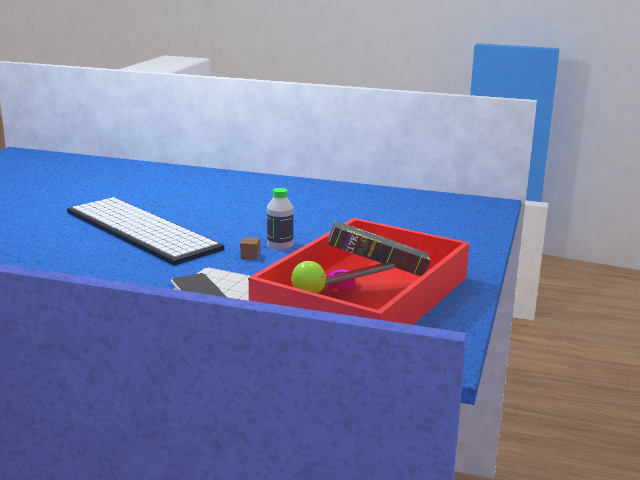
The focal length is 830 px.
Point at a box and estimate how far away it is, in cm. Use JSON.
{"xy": [378, 248], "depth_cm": 156.1}
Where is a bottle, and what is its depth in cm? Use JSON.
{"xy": [280, 220], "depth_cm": 176.0}
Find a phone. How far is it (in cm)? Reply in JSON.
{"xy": [358, 273], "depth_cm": 151.3}
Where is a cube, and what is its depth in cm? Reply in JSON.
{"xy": [250, 248], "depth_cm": 171.8}
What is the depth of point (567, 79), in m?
3.803
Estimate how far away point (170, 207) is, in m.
2.030
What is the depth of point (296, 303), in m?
1.411
